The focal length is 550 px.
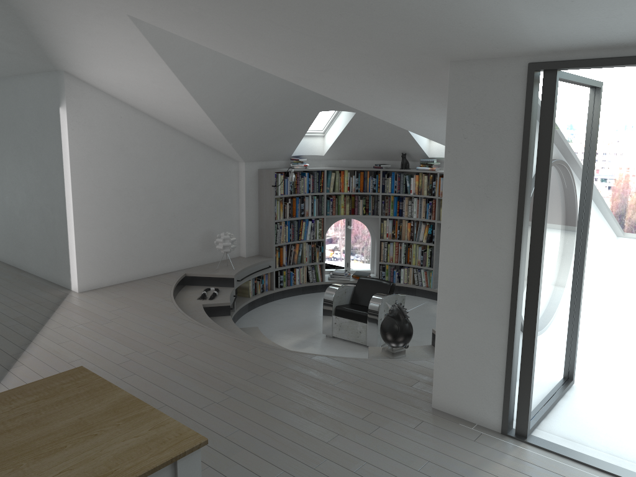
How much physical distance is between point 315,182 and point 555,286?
16.3 metres

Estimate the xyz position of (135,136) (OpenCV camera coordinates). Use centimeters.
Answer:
(-233, -108, 701)

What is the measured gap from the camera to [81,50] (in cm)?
541

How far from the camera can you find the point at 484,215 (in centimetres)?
359

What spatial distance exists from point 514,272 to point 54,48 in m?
4.89

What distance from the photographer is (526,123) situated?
333 centimetres

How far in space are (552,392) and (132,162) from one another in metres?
9.87

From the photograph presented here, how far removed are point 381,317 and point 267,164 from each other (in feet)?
10.6

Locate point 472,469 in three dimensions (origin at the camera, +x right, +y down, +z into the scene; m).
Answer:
(0.93, 1.48, 3.30)

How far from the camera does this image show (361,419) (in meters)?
3.85

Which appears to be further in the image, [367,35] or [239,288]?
[239,288]

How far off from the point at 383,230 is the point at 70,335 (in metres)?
5.19

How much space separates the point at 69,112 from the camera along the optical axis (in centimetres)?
634

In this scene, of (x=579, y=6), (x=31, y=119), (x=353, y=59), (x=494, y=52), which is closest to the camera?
(x=579, y=6)

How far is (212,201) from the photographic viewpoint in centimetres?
809

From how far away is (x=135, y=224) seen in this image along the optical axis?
282 inches

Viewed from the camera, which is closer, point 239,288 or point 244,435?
point 244,435

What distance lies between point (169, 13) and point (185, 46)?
3.05 ft

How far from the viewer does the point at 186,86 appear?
563cm

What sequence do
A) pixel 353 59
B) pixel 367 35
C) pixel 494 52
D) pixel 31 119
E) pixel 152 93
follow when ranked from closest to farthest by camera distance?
pixel 494 52 < pixel 367 35 < pixel 353 59 < pixel 152 93 < pixel 31 119

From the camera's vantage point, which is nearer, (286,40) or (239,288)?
(286,40)

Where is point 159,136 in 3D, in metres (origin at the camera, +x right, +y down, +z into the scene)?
(-2.09, -1.13, 7.29)

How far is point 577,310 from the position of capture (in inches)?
168
